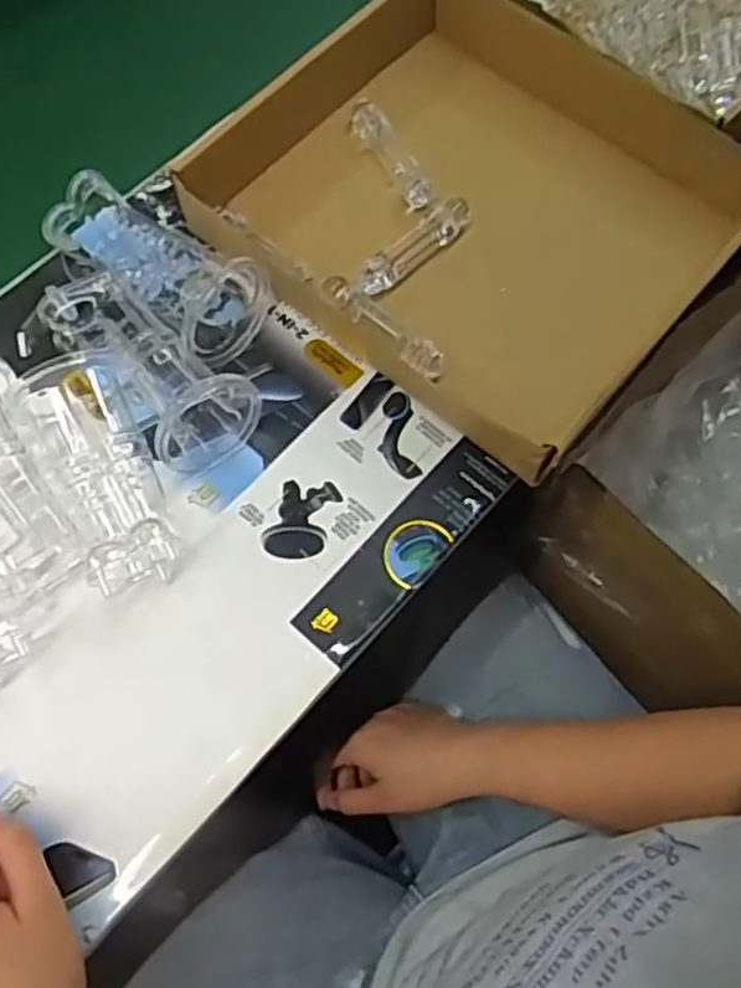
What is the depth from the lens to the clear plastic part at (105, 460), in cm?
46.2
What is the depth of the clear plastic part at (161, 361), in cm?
48.6
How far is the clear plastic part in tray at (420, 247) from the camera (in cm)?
53.9
